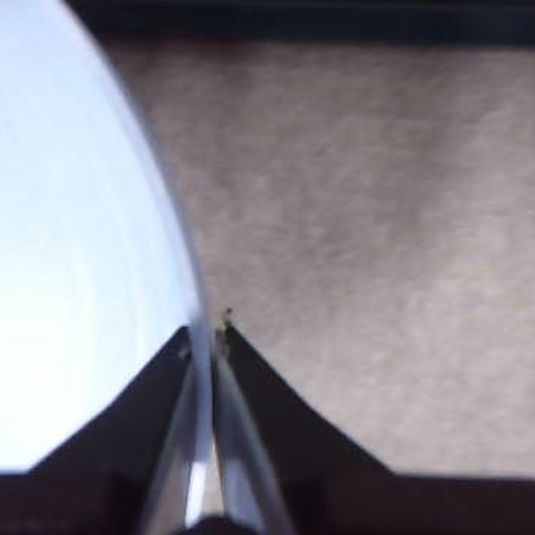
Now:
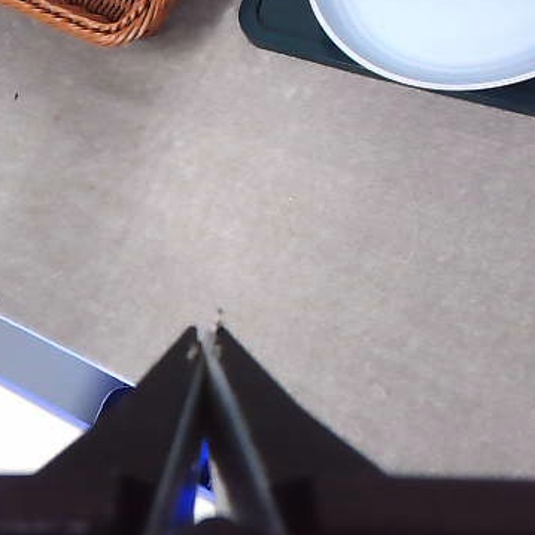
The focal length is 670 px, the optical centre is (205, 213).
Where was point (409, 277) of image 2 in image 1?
[333, 393]
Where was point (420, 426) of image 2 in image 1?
out of view
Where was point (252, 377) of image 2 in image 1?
on the gripper
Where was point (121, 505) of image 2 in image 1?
on the gripper
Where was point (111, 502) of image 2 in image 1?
on the gripper
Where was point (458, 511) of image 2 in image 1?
on the gripper
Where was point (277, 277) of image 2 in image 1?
hidden
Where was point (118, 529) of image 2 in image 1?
on the gripper
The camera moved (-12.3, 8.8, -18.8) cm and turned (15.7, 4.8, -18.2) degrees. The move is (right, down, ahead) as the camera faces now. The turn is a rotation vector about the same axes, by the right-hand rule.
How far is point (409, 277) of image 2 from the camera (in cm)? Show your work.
Same point in image 1: (333, 393)
Lens distortion: small
Without the rotation = (333, 393) rotated by (-15.7, -4.8, 18.2) degrees = (188, 633)
Parallax in y = 633 - 277 = 356 px
Pixels from centre = 633 - 213 = 420 px
Depth = (focal length * move down - pixels from centre * move ahead) / parallax = (670 * 8.8 - 420 * (-18.8)) / 356 = (5896 - (-7896)) / 356 = 13792 / 356 = 38.7 cm
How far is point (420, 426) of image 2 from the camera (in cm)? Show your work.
Same point in image 1: out of view, so can't triangulate
Depth by eye: about 36.7 cm
